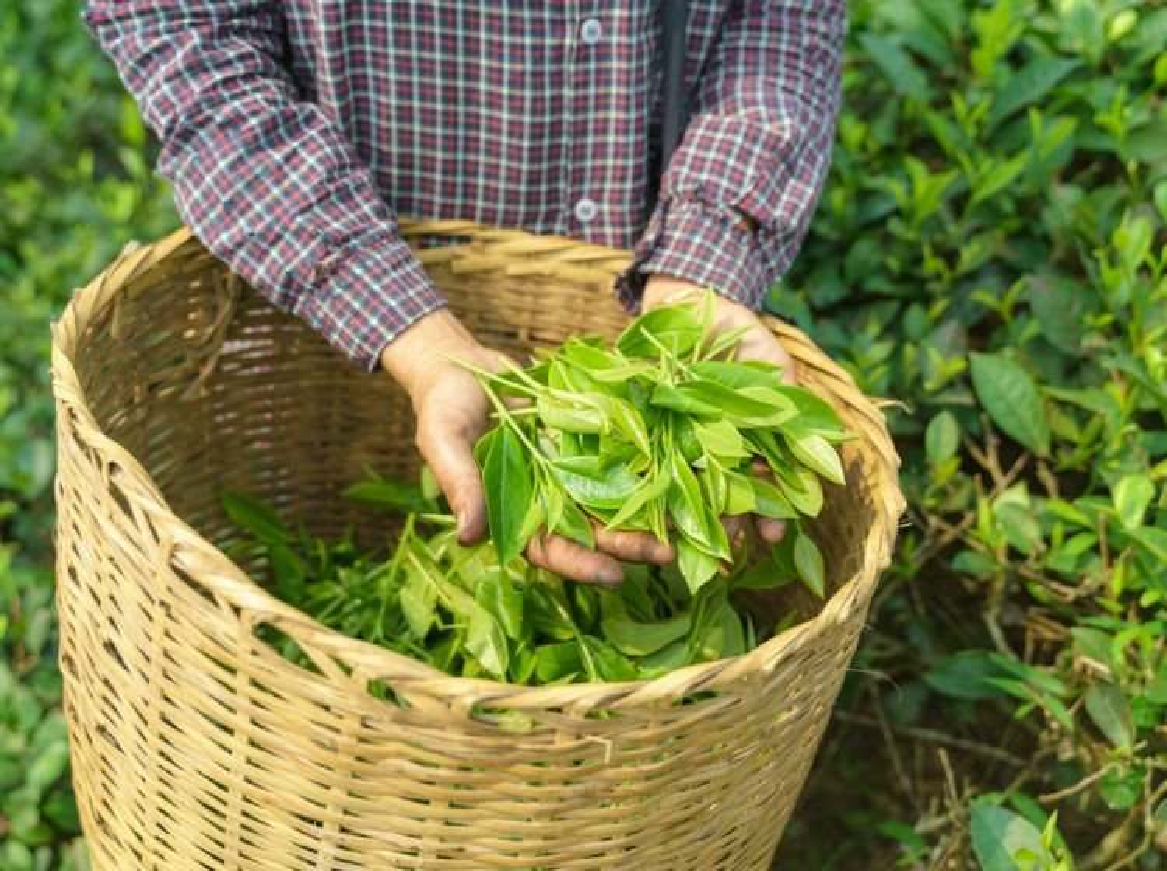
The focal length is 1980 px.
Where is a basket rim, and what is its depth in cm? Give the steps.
Location: (405, 668)
Edges: (63, 425), (872, 587)
Apparent size = √((872 - 63)² + (587 - 425)²) = 825 px
Physical size ≈ 51.0 cm
Depth = focal length · physical size / apparent size = 1980 · 51.0 / 825 = 122.4 cm
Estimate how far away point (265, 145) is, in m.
1.53
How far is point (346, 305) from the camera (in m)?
1.52
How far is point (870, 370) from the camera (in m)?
1.74
